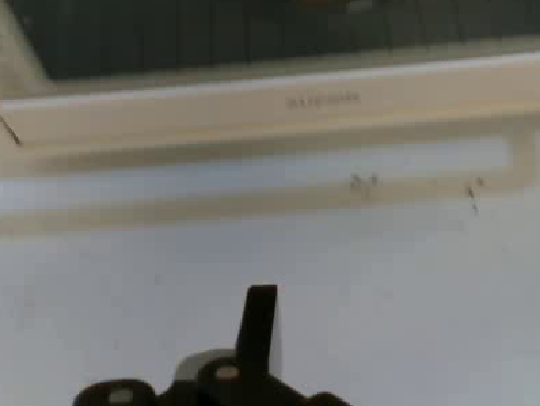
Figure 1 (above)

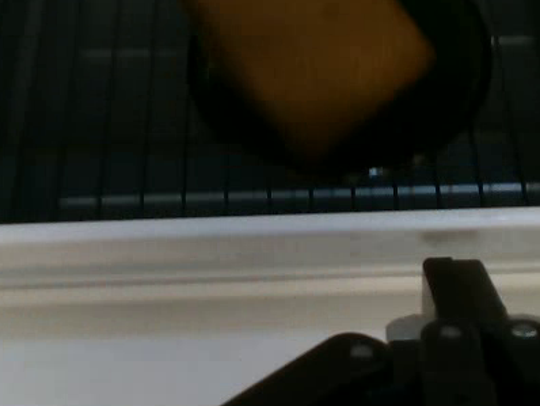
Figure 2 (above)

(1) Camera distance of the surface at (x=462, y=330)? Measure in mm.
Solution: It's 136 millimetres away.
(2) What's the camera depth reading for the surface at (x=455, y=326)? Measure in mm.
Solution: Somewhere near 137 millimetres.
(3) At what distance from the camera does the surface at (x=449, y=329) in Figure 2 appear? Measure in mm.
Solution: 136 millimetres or so.
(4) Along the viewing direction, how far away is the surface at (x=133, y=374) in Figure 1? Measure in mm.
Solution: Roughly 481 millimetres from the viewpoint.
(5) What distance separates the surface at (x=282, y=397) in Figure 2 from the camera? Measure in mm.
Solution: 122 millimetres, roughly.
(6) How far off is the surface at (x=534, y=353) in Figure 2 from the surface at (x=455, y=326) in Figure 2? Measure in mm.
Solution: Around 14 millimetres.
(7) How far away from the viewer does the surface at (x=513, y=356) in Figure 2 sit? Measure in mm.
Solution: Depth: 129 millimetres.
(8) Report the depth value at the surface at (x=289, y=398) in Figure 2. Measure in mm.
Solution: I'd say 122 millimetres.
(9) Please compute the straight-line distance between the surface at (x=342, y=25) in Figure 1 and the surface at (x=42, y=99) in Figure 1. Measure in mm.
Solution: Roughly 185 millimetres in a straight line.
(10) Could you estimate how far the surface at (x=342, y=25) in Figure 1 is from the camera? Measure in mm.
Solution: The depth is 454 millimetres.
